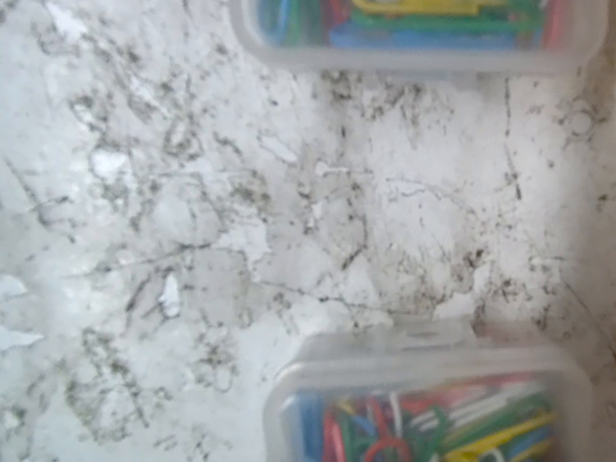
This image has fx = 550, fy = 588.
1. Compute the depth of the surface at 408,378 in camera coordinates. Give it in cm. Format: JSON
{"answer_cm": 8.3}
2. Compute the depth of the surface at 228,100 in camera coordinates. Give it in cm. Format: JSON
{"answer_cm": 10.2}
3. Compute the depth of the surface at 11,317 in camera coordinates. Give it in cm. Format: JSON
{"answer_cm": 11.3}
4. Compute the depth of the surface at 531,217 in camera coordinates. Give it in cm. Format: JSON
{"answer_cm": 10.0}
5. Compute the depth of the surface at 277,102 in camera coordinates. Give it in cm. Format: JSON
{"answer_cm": 10.1}
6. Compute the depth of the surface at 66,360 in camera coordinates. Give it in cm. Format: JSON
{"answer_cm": 11.4}
